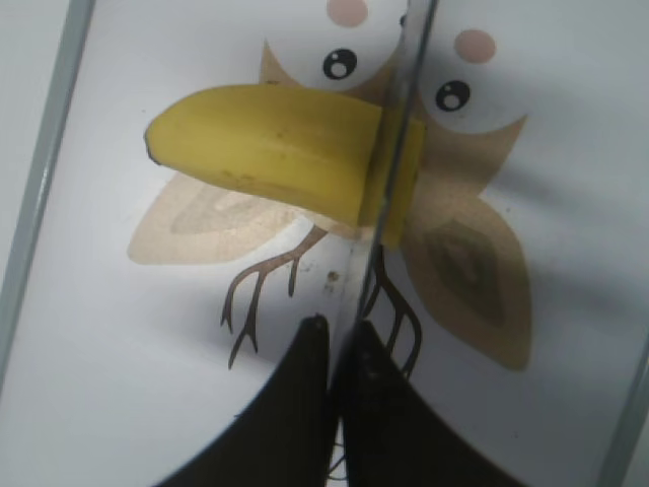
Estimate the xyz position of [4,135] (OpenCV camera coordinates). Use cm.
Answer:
(-10.7, -3.0, 16.8)

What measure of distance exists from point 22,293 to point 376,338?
128 millimetres

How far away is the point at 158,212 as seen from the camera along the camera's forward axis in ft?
0.545

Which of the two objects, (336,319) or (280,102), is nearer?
(280,102)

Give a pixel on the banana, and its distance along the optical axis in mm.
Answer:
(265, 152), 136 mm

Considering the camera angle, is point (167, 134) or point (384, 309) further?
point (384, 309)

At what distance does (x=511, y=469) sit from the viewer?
0.562 feet

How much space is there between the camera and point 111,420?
17.2 cm

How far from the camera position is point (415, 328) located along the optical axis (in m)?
0.168

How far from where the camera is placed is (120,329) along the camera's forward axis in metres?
0.170

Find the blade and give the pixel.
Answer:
(390, 172)

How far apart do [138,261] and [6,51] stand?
8.1 centimetres

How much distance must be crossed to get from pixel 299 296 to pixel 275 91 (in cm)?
6.7

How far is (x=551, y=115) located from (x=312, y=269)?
9.2cm

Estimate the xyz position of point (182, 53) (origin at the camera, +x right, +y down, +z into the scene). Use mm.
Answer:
(-46, -56, 162)

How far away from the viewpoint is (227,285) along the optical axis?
0.549 ft

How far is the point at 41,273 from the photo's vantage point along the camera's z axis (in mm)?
169

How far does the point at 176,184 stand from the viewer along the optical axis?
0.542ft
